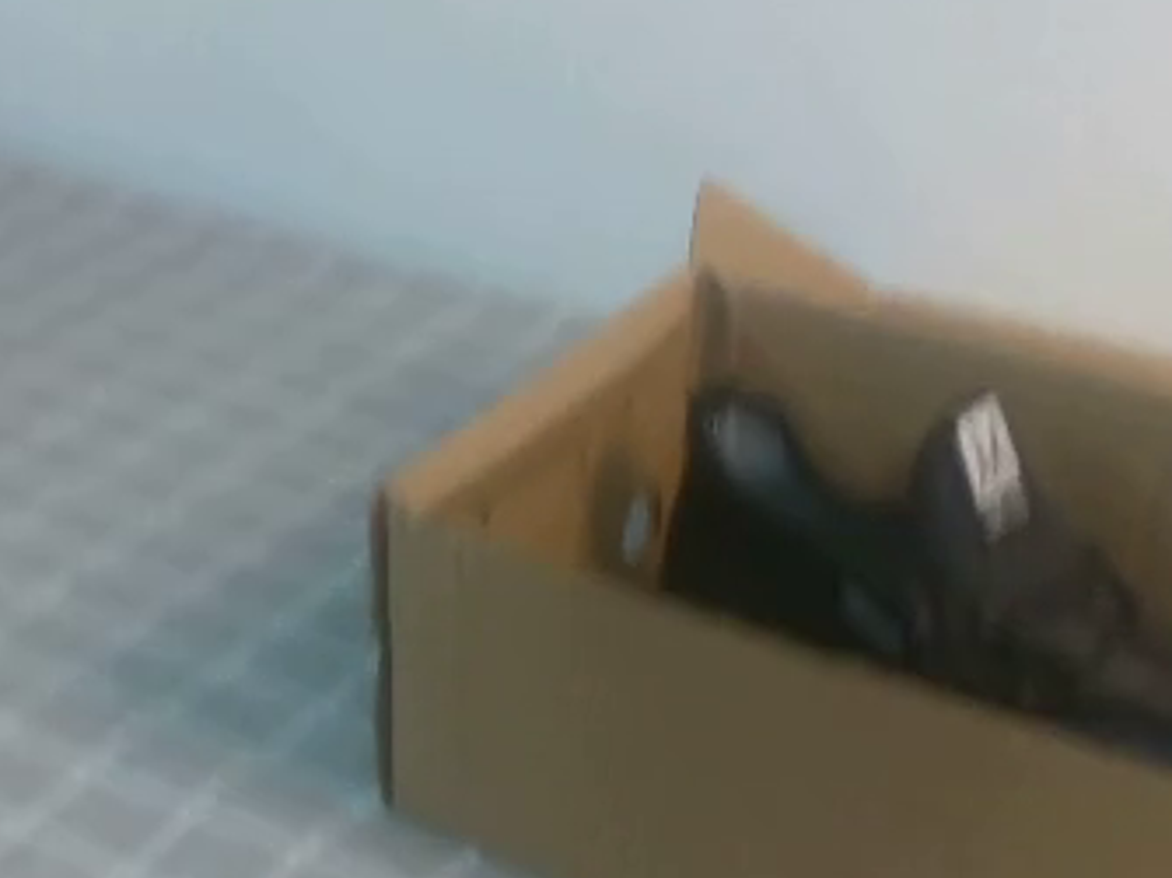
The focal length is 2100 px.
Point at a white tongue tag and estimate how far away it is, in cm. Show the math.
Pixel: (988, 445)
Opposite edges: (974, 404), (1010, 532)
Span in pixels = √((1010 - 974)² + (532 - 404)²) = 133 px
Physical span ≈ 4.5 cm
Distance from the camera = focal length · physical span / span in pixels = 2100 · 4.5 / 133 = 71.1 cm
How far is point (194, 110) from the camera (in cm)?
113.8
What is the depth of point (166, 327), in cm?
105.0
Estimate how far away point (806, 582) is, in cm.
75.0
